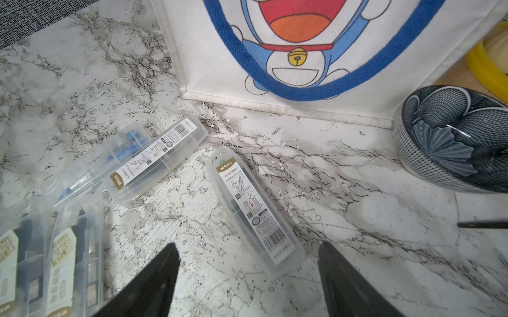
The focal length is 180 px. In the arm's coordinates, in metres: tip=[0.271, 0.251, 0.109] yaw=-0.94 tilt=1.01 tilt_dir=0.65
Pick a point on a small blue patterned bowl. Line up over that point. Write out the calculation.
Small blue patterned bowl: pixel (450, 132)
Where the gripper would land: (251, 261)
Gap right in the picture ≈ 0.235 m
Gap up in the picture ≈ 0.124 m
Picture right, in the arm's axes = (cos(yaw), sin(yaw)) = (cos(-0.94), sin(-0.94)) = (0.590, -0.808)
Picture up, in the arm's axes = (-sin(yaw), cos(yaw)) = (0.808, 0.590)
Move = gap right × picture right + gap up × picture up = 0.235 × (0.590, -0.808) + 0.124 × (0.808, 0.590) = (0.239, -0.117) m
Goal = tip + move = (0.271, 0.251) + (0.239, -0.117) = (0.510, 0.134) m
Length of the move = √(0.239² + (-0.117)²) = 0.266 m
Already lined up (within 0.02 m)? 0.266 ≥ 0.02, so no
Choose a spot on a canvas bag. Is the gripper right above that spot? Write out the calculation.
Canvas bag: pixel (332, 60)
Where the gripper would land: (251, 261)
Gap right in the picture ≈ 0.085 m
Gap up in the picture ≈ 0.167 m
Picture right, in the arm's axes = (cos(yaw), sin(yaw)) = (cos(-0.94), sin(-0.94)) = (0.590, -0.808)
Picture up, in the arm's axes = (-sin(yaw), cos(yaw)) = (0.808, 0.590)
Move = gap right × picture right + gap up × picture up = 0.085 × (0.590, -0.808) + 0.167 × (0.808, 0.590) = (0.185, 0.030) m
Goal = tip + move = (0.271, 0.251) + (0.185, 0.030) = (0.456, 0.281) m
Length of the move = √(0.185² + 0.030²) = 0.187 m
Lined up (within 0.02 m)? 0.187 ≥ 0.02, so no
